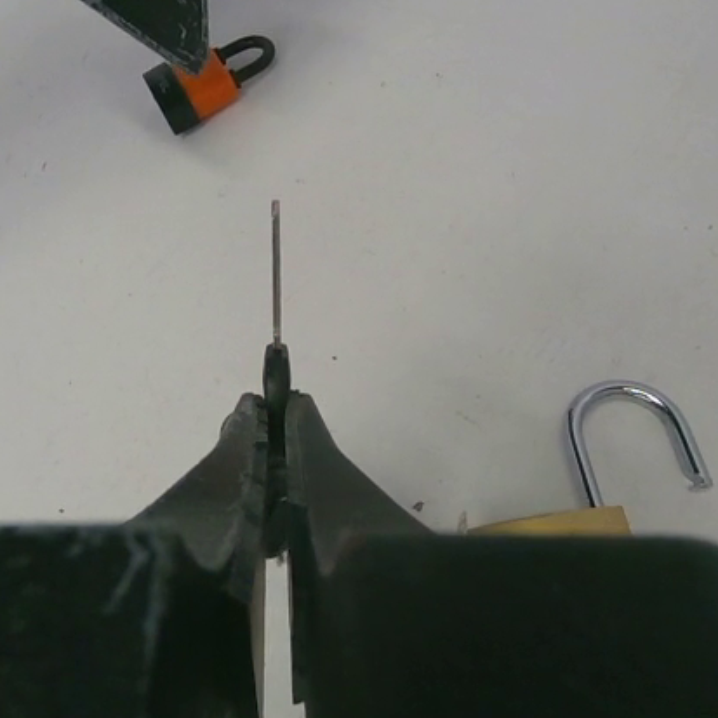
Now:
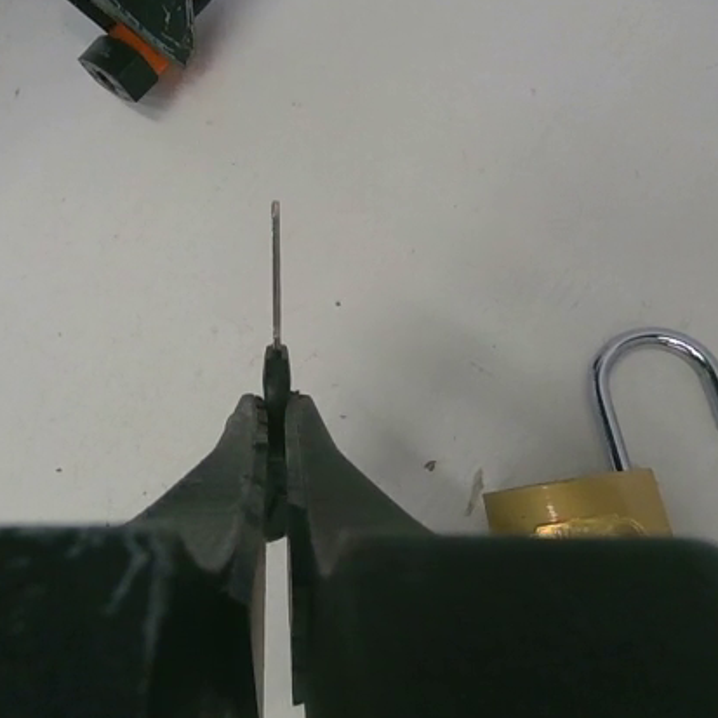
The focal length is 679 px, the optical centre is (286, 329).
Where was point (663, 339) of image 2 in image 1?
[630, 391]
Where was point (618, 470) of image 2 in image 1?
[591, 507]
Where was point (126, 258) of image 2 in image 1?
[138, 313]
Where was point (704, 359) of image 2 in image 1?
[668, 408]
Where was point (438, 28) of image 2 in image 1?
[430, 120]
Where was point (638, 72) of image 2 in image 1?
[605, 161]
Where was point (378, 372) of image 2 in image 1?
[370, 420]
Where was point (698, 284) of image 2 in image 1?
[660, 342]
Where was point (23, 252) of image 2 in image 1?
[40, 307]
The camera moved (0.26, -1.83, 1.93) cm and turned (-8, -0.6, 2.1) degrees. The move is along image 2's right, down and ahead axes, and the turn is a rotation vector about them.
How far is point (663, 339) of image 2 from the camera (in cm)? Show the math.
Match in image 1: (630, 391)
Lens distortion: small
Without the rotation = (630, 391) rotated by (8, 0.6, -2.1) degrees = (639, 283)
Shift in y = 283 - 339 = -56 px
Pixels from centre = 283 - 329 = -46 px
Depth = (focal length * move down - pixels from centre * move ahead) / shift = (679 * (-1.83) - (-46) * 1.93) / (-56) = (-1242.57 - (-88.78)) / (-56) = -1153.79 / (-56) = 20.6 cm
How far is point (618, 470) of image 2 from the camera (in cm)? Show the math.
Match in image 1: (591, 507)
Lens distortion: small
Without the rotation = (591, 507) rotated by (8, 0.6, -2.1) degrees = (596, 398)
Shift in y = 398 - 470 = -72 px
Pixels from centre = 398 - 329 = 69 px
Depth = (focal length * move down - pixels from centre * move ahead) / shift = (679 * (-1.83) - 69 * 1.93) / (-72) = (-1242.57 - 133.17) / (-72) = -1375.74 / (-72) = 19.1 cm
